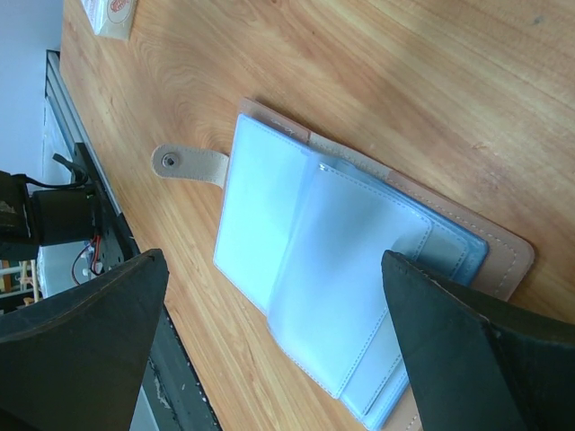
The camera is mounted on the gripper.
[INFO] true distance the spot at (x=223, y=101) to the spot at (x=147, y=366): 0.287 metres
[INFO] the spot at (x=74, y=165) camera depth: 0.462 metres
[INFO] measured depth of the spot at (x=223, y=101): 0.241 metres
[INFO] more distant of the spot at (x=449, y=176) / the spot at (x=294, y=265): The spot at (x=294, y=265)
